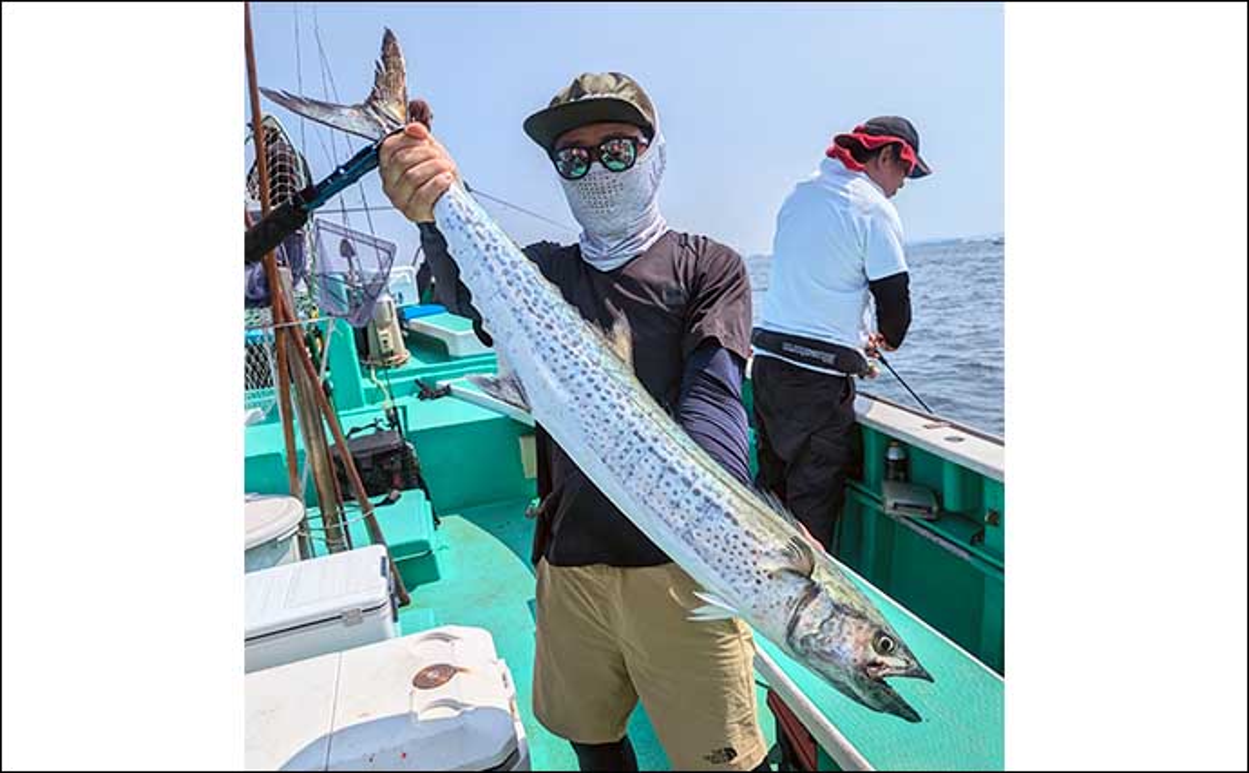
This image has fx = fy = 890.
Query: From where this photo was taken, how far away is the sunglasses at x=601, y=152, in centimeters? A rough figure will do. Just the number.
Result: 149
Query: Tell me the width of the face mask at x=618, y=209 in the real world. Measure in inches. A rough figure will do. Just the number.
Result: 10
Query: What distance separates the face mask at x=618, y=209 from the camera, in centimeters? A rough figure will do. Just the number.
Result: 155
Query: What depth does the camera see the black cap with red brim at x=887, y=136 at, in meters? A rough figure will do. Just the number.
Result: 2.02
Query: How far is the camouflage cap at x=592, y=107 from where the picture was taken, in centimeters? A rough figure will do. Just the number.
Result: 145
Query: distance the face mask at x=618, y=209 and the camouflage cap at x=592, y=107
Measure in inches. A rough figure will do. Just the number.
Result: 7
